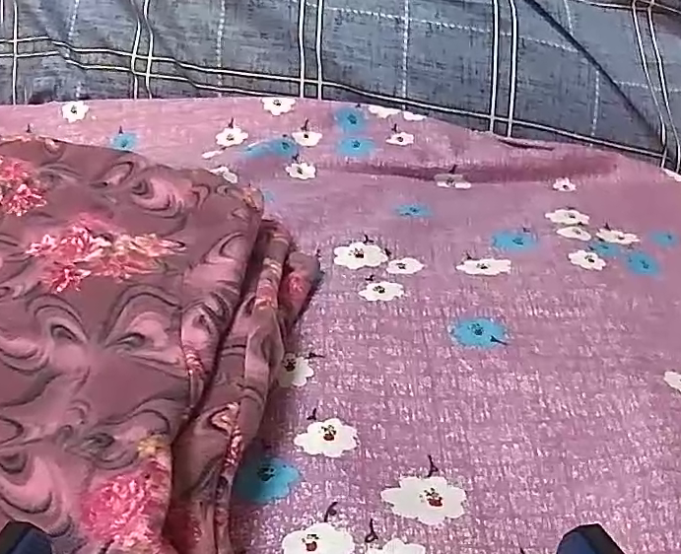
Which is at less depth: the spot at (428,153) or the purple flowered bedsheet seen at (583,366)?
the purple flowered bedsheet seen at (583,366)
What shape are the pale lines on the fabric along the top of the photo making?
They cross each other to make a grid of boxes.
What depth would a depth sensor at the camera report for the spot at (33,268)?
21.0 centimeters
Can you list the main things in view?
There is a folded dark pink patterned cloth, a pinkish-purple flowered sheet, a blue-grey checked fabric and two dark gripper tips.
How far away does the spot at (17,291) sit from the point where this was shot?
19.9 centimeters
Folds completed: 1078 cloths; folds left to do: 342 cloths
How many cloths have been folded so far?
1078 cloths have been folded so far.
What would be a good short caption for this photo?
Patterned fabrics laid out together
